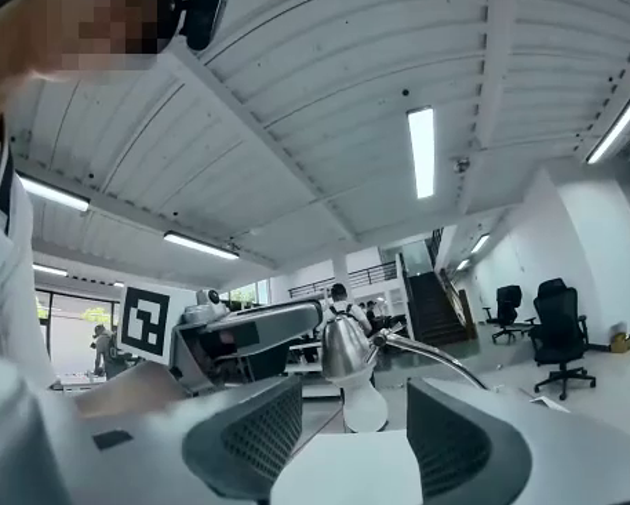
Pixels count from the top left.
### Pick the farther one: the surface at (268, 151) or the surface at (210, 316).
the surface at (268, 151)

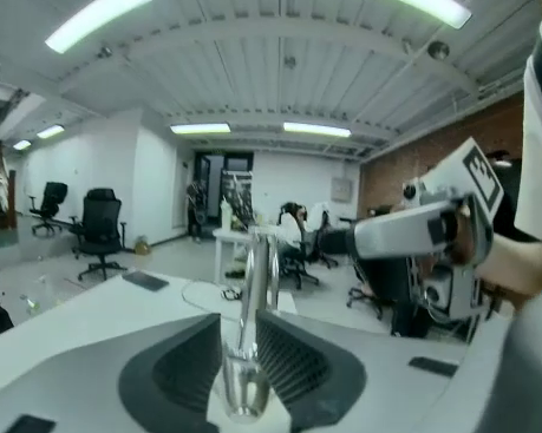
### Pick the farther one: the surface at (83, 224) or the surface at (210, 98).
the surface at (210, 98)

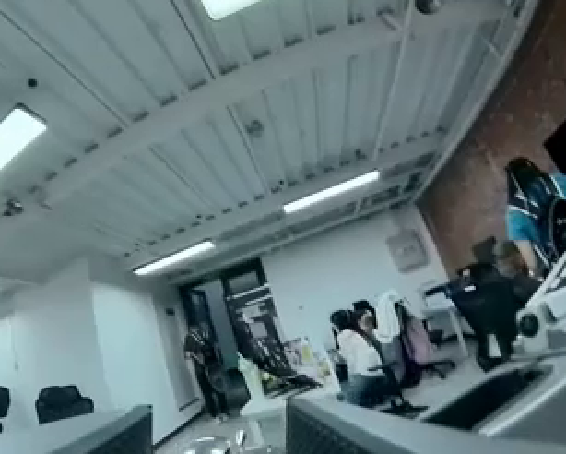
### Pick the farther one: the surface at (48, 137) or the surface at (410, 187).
the surface at (410, 187)

